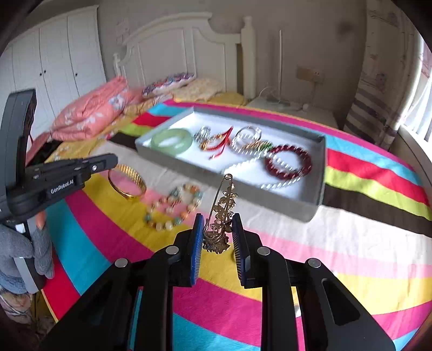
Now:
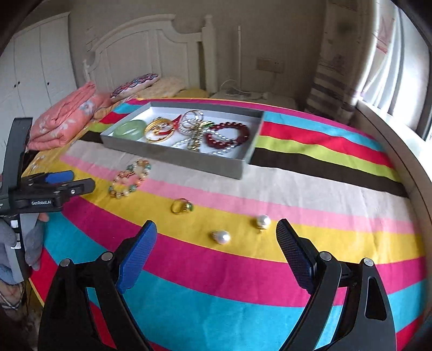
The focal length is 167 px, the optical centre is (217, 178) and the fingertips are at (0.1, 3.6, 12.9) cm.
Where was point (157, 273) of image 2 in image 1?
[215, 330]
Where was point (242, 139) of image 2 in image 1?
[305, 170]
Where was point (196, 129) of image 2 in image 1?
[252, 150]
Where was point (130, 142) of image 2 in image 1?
[174, 160]
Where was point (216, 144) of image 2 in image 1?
[279, 174]
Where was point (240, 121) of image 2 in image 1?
[299, 145]
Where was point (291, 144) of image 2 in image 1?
[349, 178]
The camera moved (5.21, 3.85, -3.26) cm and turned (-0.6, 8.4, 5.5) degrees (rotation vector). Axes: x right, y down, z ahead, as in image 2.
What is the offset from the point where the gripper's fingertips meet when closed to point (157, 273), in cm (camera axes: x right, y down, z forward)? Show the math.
In image 1: (215, 330)
Lens distortion: too large to triangulate
Depth by eye ≈ 12.9 cm
Right of the camera ≈ -5.6 cm
Down from the camera ≈ 8.9 cm
Offset = (right, down, depth) - fingertips = (-5.6, 8.9, 12.9) - (0.1, 3.6, 12.9) = (-5.7, 5.3, 0.0) cm
Between the fingers? no
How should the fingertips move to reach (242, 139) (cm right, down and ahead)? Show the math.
In image 1: (305, 170)
Lens distortion: too large to triangulate
Depth by eye ≈ 25.6 cm
Right of the camera = (x - centre x) * depth / focal length = (242 - 217) * 25.6 / 167 = 3.8 cm
Down from the camera = (y - centre y) * depth / focal length = (139 - 178) * 25.6 / 167 = -6.0 cm
Offset = (right, down, depth) - fingertips = (3.8, -6.0, 25.6) - (0.1, 3.6, 12.9) = (3.7, -9.6, 12.7) cm
Between the fingers? no
